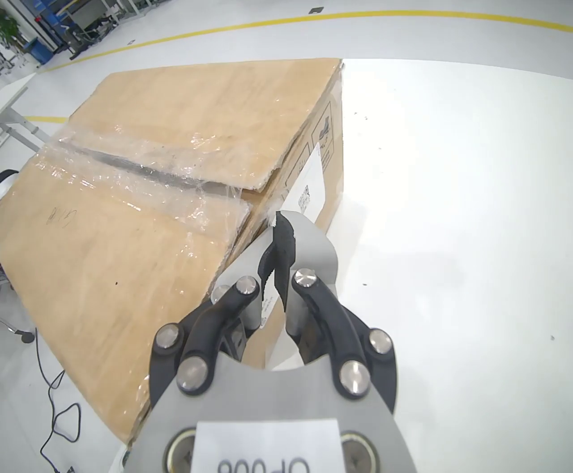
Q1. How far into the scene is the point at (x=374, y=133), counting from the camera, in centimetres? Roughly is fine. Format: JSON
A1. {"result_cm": 31}

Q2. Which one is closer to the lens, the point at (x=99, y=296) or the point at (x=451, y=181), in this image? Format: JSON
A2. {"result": "point at (x=99, y=296)"}

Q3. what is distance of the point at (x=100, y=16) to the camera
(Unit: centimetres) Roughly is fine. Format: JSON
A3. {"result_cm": 347}

